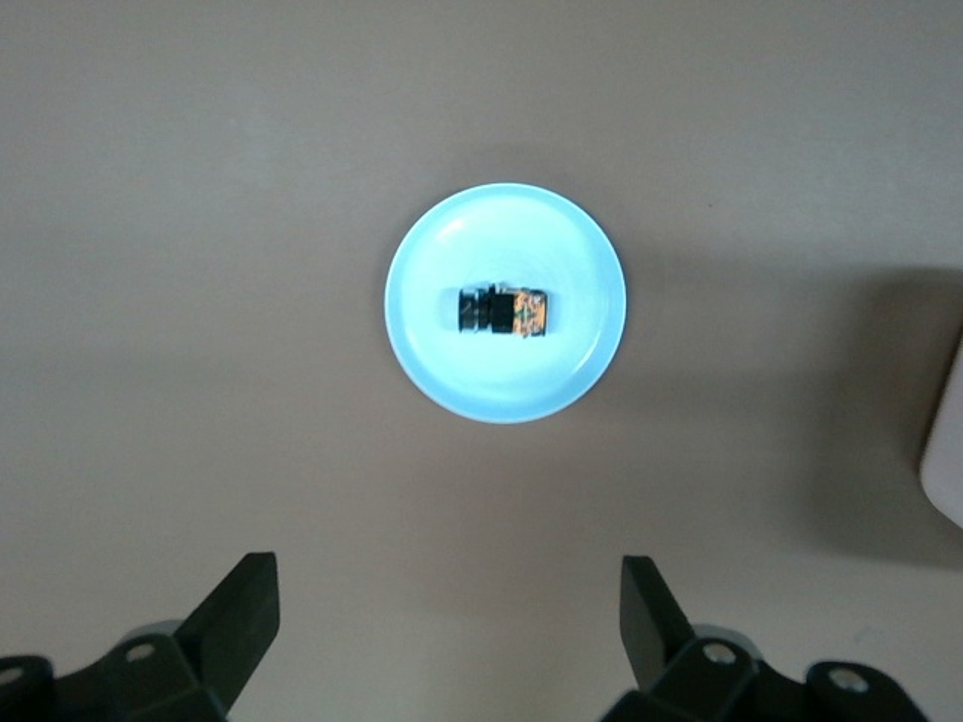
**Question:** 10 centimetres: is the light blue plate wider than that?
A) No
B) Yes
**Answer:** B

**Question:** How much distance separates the camera from the light blue plate?
A) 73.0 centimetres
B) 44.4 centimetres
**Answer:** B

